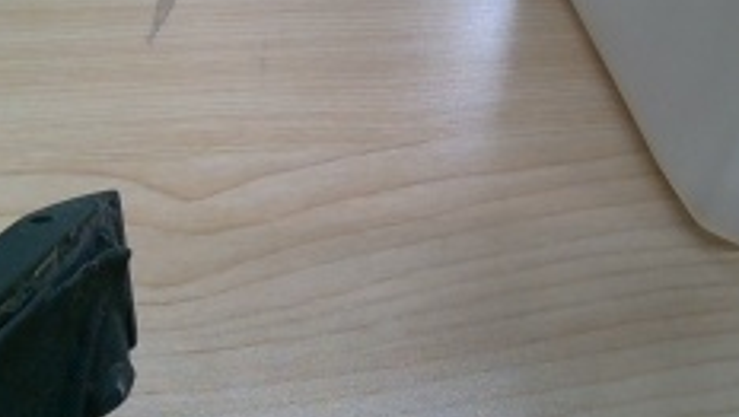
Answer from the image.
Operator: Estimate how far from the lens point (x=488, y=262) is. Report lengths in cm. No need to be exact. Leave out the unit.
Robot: 15
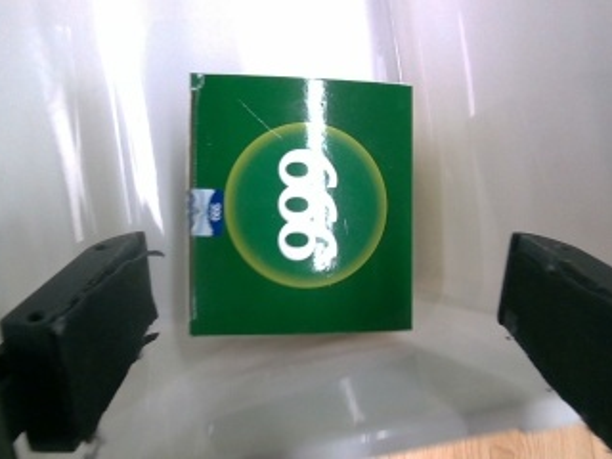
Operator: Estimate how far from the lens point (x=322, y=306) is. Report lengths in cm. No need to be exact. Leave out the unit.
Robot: 14
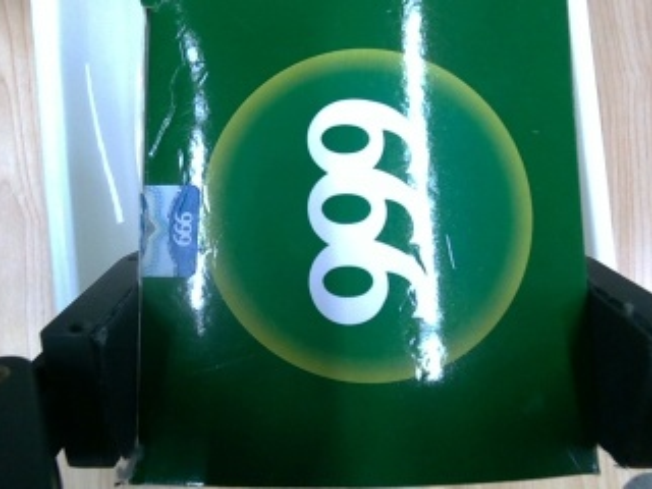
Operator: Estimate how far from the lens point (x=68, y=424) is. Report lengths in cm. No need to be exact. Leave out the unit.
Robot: 7
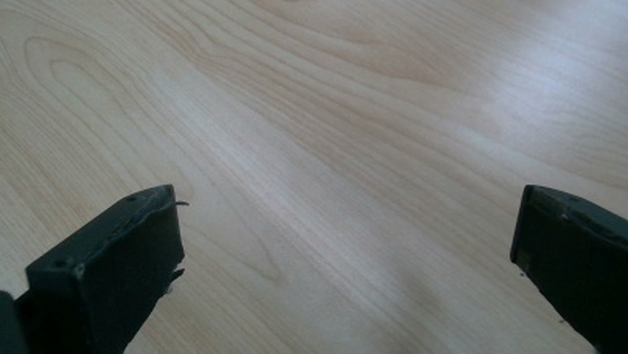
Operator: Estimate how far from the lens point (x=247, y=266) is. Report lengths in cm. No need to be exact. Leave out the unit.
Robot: 12
